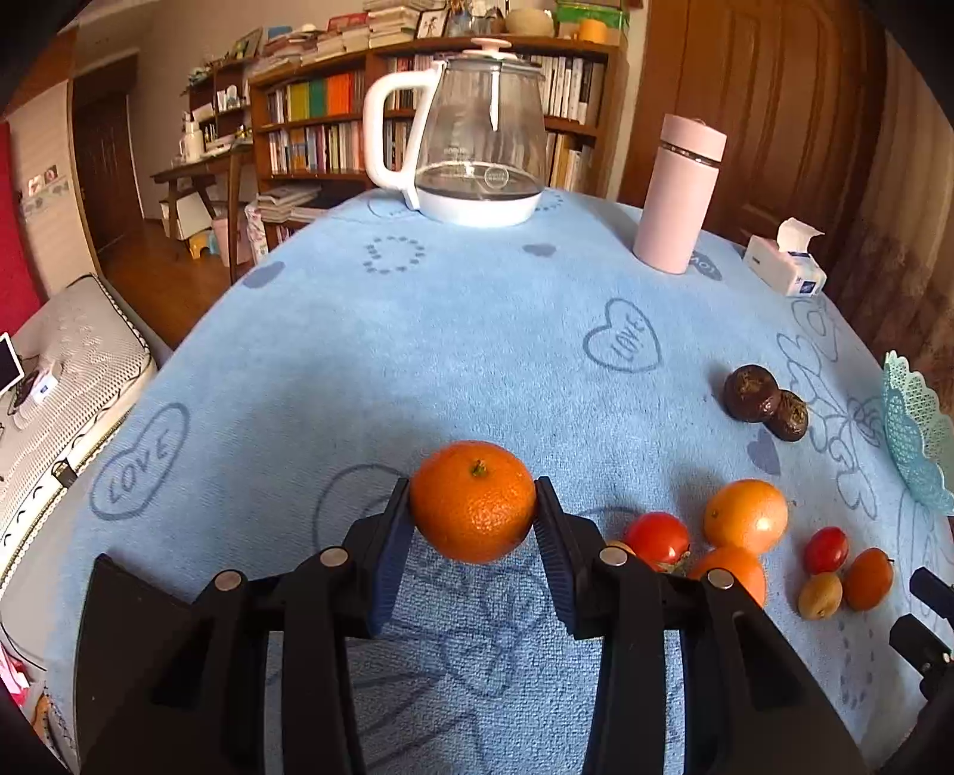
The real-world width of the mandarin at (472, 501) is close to 3.7 centimetres.
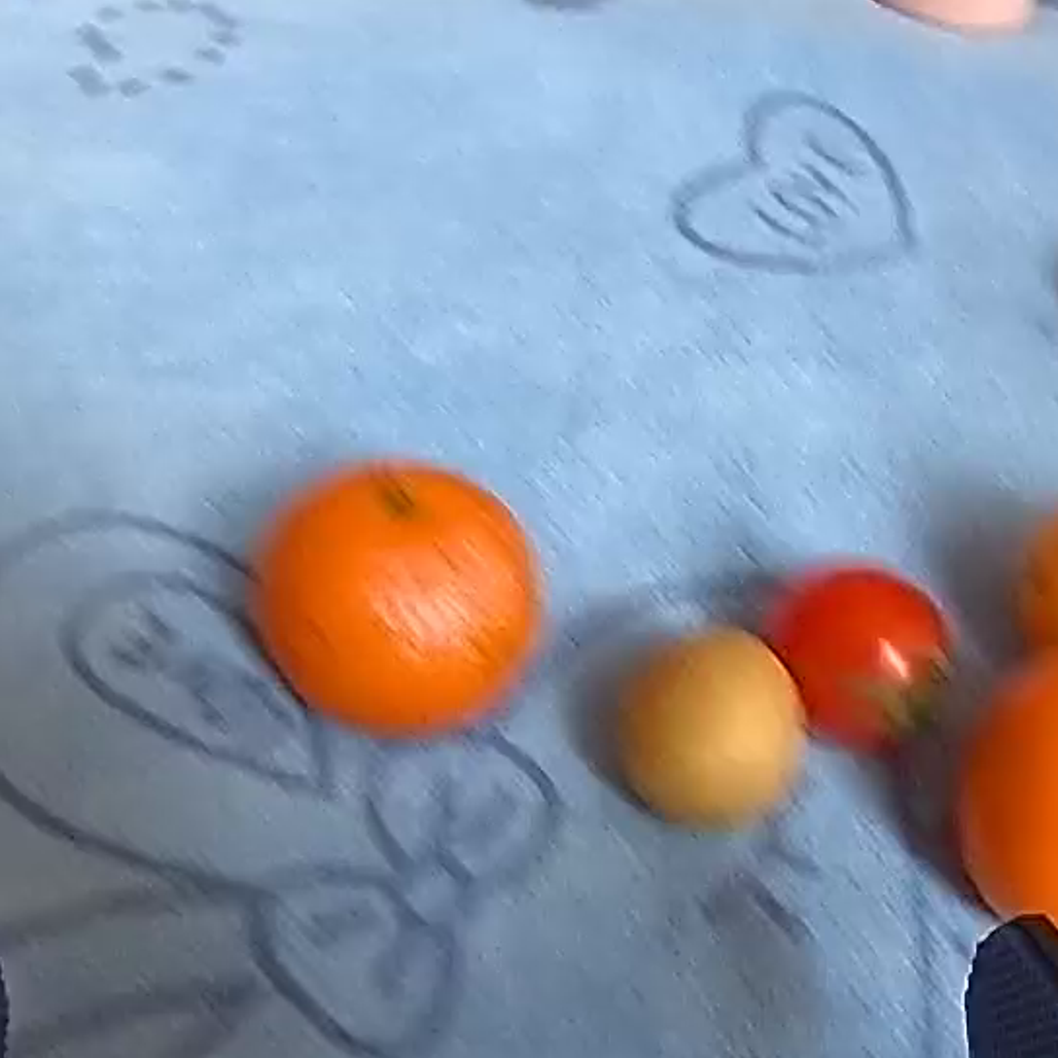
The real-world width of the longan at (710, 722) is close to 2.6 centimetres.
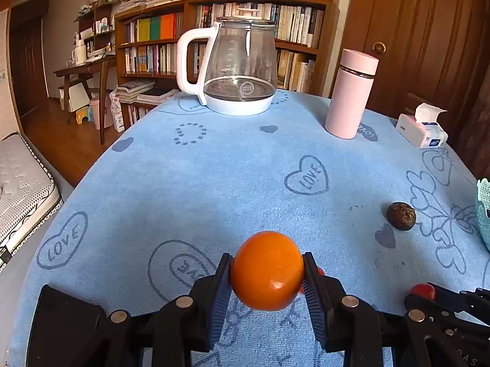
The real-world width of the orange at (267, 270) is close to 3.6 centimetres.
